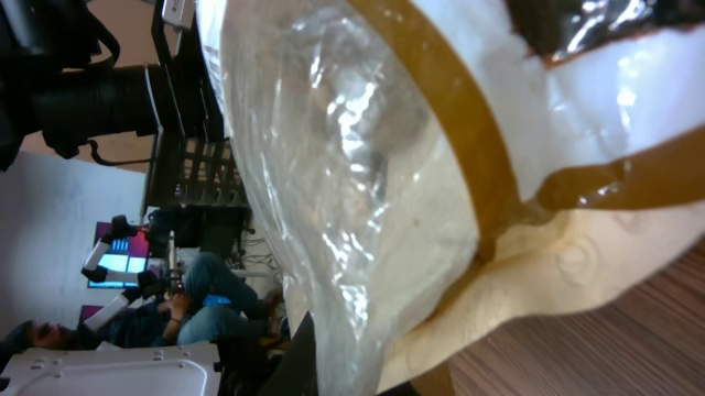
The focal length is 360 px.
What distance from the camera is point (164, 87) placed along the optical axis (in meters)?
0.31

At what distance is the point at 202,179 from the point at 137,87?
0.20m

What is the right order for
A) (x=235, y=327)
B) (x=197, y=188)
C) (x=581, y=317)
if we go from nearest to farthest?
1. (x=581, y=317)
2. (x=197, y=188)
3. (x=235, y=327)

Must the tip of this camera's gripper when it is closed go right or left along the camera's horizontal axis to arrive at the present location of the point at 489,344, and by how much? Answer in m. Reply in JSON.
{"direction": "right", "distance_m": 0.121}

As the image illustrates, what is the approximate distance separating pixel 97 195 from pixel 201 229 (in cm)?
101.2

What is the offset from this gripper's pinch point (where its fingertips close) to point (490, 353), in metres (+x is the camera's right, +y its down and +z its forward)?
(0.121, 0.100, 0.210)

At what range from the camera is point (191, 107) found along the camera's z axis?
0.32 m

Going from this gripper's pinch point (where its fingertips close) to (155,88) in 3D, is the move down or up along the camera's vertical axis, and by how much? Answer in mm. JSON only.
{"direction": "up", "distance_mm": 128}

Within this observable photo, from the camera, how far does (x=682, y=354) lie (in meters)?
0.20

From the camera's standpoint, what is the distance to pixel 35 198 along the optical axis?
3159mm

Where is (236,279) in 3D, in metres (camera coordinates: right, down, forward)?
(-0.731, 0.542, 2.306)

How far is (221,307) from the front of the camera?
6.147 feet

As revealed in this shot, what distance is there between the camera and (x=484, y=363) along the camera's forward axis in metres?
0.31

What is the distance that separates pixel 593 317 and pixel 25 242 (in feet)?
13.52

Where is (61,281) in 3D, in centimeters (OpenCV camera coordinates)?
(-253.0, 74.6, 310.4)

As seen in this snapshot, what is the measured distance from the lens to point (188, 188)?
1.576ft

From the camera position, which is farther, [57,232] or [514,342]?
[57,232]

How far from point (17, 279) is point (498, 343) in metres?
4.03

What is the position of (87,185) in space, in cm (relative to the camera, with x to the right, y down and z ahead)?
(-246.4, -10.2, 333.2)

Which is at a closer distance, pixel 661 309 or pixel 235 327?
pixel 661 309

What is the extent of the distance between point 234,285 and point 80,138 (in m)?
2.12

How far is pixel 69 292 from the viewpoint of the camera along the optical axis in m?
3.11

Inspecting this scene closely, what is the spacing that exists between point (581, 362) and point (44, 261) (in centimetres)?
404.0

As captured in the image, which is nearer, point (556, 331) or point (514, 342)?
point (556, 331)

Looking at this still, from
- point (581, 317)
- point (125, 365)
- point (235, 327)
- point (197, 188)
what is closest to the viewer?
point (581, 317)

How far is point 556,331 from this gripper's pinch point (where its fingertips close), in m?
0.24

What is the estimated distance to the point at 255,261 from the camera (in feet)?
10.77
